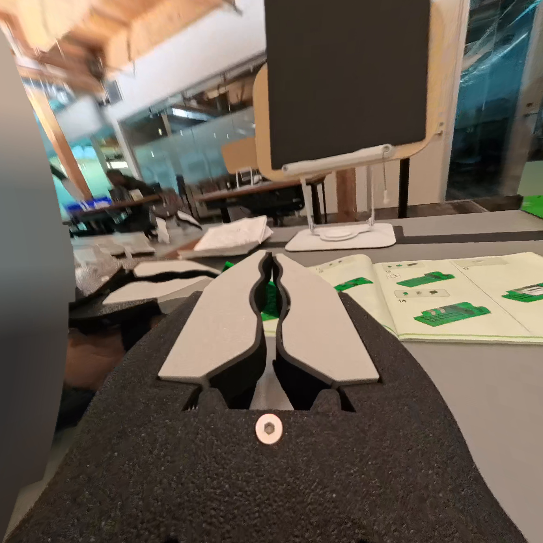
| pixel [140, 420] depth estimate | 5 centimetres. |
| closer: pixel [241, 165] or pixel [390, 317] | Pixel [390, 317]. |
| nearer to lens (pixel [41, 83] / pixel [416, 33]) | Pixel [416, 33]. |
| pixel [227, 115] depth value | 399 centimetres. |
| Euclidean distance pixel [241, 165] to pixel [140, 420] | 213 centimetres. |
| Euclidean pixel [41, 83]–pixel [372, 258] | 585 centimetres. |
